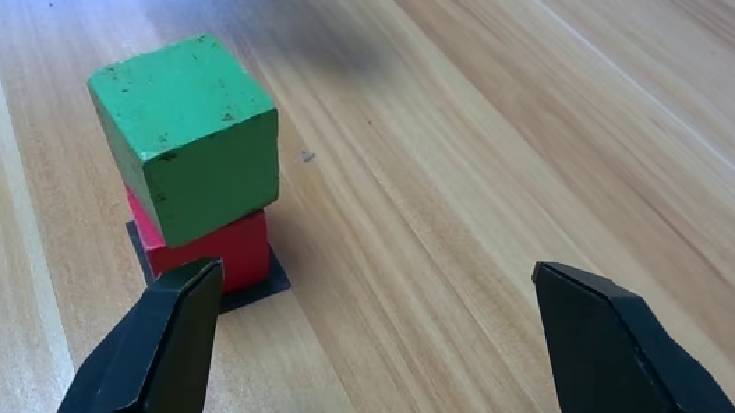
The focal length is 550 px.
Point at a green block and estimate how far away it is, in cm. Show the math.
Pixel: (190, 123)
Edges: (158, 51), (233, 221)
Apparent size = √((233 - 158)² + (221 - 51)²) = 186 px
Actual size ≈ 5.4 cm
Distance from the camera = focal length × actual size / apparent size = 550 × 5.4 / 186 = 16.0 cm
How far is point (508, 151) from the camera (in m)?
0.262
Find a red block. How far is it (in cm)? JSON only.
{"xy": [243, 244], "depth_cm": 18.8}
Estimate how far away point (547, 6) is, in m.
0.337
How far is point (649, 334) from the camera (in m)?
0.092
